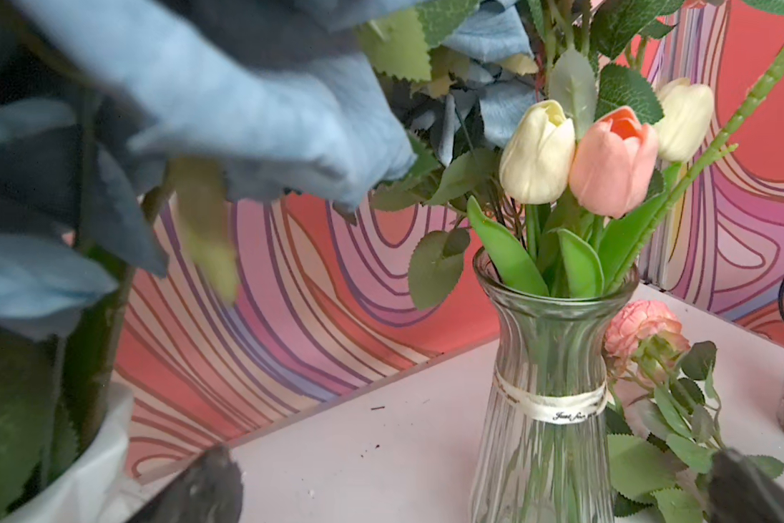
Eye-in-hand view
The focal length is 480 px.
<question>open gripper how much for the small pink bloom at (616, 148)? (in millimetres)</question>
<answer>Roughly 31 mm</answer>
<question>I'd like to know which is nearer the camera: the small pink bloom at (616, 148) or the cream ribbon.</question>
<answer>The small pink bloom</answer>
